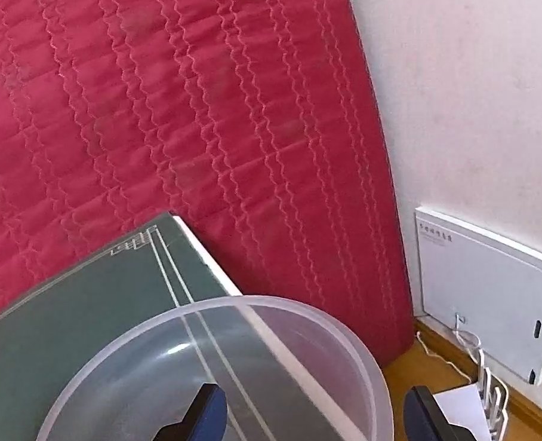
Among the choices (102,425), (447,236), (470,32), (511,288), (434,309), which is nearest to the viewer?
(102,425)

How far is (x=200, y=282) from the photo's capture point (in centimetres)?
37.0

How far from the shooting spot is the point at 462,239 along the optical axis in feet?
2.363

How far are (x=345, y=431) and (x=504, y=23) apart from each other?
616 millimetres

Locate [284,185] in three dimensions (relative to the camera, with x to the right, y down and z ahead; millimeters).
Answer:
(26, -70, 739)

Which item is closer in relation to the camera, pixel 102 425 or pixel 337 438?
pixel 337 438

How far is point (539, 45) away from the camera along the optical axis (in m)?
0.407

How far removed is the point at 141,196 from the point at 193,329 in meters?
0.431

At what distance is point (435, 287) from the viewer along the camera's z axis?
0.869 metres

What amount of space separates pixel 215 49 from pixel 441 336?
91.6 cm

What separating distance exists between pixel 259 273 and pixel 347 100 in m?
0.414

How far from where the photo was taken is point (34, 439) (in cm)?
22.5

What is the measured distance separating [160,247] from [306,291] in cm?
41.8

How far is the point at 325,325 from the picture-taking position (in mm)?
207

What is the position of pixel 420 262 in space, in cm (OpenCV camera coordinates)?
(38.6, 9.9, 89.8)

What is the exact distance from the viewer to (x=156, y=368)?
0.250m

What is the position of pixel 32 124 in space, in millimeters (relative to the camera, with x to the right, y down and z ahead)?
(-409, -185, 526)

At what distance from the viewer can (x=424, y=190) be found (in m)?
0.795

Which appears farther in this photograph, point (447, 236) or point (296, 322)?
point (447, 236)

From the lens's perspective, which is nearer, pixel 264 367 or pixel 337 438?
pixel 337 438

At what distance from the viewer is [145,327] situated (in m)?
0.259

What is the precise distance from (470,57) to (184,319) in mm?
616

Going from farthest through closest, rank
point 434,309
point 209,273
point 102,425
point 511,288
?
point 434,309 > point 511,288 > point 209,273 > point 102,425
